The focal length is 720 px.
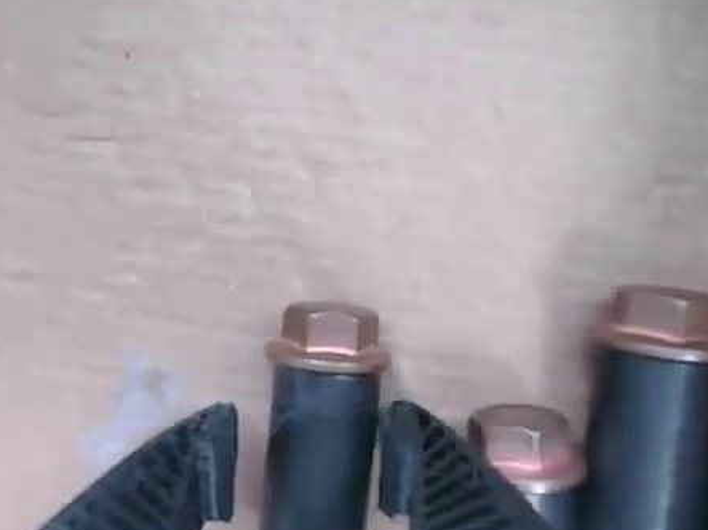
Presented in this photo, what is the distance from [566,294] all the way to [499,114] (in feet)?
0.124

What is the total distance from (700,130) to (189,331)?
0.108 m

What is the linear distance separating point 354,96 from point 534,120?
36 millimetres

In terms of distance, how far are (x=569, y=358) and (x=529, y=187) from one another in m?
0.035

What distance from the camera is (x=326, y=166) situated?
14.7cm

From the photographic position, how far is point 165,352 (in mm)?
152

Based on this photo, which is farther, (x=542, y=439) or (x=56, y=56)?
(x=56, y=56)

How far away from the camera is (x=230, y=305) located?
0.492 ft

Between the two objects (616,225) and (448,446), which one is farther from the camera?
(616,225)

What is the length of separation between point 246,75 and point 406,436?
3.16 inches

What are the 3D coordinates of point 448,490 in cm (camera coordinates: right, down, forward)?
(1.3, 3.2, 10.2)

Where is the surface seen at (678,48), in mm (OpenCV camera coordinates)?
(61, -41, 140)

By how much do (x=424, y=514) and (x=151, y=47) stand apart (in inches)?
4.26

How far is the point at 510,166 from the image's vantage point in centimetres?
14.3

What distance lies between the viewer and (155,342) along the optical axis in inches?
5.98

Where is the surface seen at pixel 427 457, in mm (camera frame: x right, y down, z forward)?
(11, 29, 109)

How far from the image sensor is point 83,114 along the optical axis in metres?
0.152

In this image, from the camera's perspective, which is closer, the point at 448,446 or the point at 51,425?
the point at 448,446

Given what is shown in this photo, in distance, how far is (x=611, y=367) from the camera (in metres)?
0.131

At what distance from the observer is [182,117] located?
0.492 feet

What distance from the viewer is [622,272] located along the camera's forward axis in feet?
0.465
